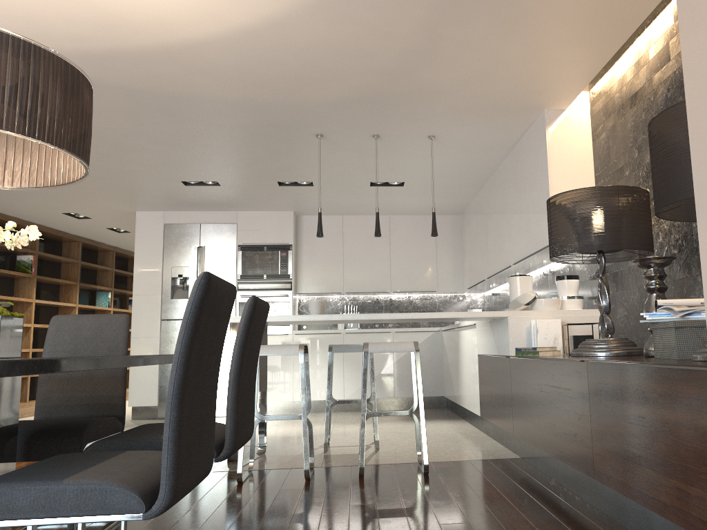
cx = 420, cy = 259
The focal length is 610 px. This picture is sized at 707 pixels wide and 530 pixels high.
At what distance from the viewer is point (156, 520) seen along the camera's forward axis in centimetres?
281

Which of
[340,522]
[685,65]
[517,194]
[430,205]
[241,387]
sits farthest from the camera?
[430,205]

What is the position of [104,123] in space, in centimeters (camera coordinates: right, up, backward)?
(-239, 103, -460)

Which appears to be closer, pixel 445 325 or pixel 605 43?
pixel 605 43

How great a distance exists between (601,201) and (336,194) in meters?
4.06

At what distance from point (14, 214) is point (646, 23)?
7.48 metres

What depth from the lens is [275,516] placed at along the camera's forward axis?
2828mm

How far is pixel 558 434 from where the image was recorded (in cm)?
323

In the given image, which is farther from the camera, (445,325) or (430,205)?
(445,325)

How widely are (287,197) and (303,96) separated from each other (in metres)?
2.87

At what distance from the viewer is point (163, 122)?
4.61 meters

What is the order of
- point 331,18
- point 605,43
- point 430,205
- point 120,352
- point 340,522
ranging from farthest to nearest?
point 430,205 → point 605,43 → point 331,18 → point 120,352 → point 340,522

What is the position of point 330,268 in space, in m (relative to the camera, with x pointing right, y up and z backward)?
(-1.16, -0.13, -7.86)

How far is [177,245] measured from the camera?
7.46 metres

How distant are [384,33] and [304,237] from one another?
188 inches

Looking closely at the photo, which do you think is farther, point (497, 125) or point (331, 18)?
point (497, 125)

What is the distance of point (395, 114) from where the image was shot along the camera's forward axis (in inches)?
180

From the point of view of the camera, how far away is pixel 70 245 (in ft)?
29.4

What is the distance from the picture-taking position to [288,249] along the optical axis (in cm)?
760

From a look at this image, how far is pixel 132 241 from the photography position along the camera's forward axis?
9.50 metres

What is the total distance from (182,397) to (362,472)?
2.36 m

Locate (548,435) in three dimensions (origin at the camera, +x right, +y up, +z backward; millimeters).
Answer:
(716, -986, -3397)

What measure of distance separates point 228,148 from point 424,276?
3435 millimetres
